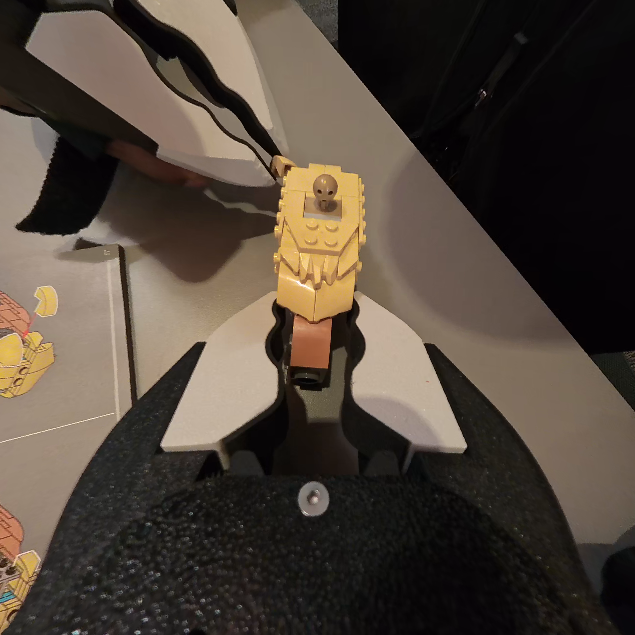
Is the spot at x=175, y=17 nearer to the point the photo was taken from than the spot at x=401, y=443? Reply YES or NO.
NO

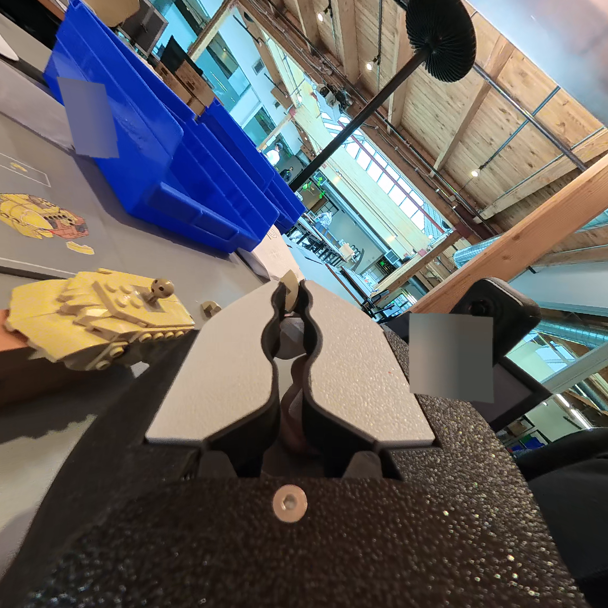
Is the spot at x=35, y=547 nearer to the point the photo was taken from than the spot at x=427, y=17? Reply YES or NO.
YES

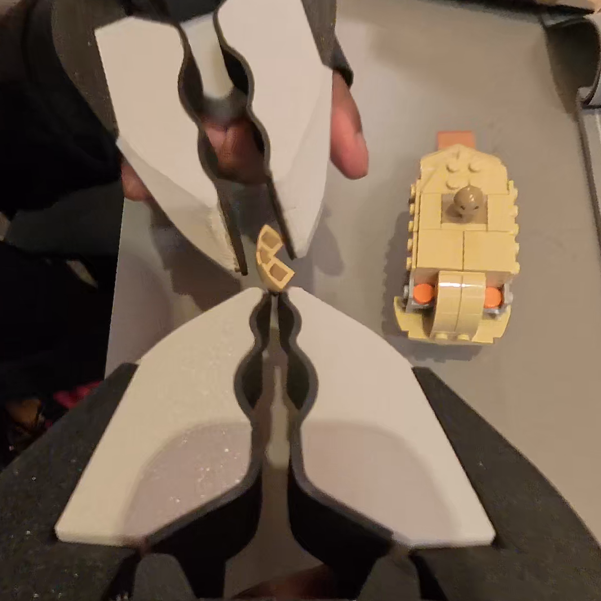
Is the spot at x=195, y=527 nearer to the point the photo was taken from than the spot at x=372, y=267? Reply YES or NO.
YES

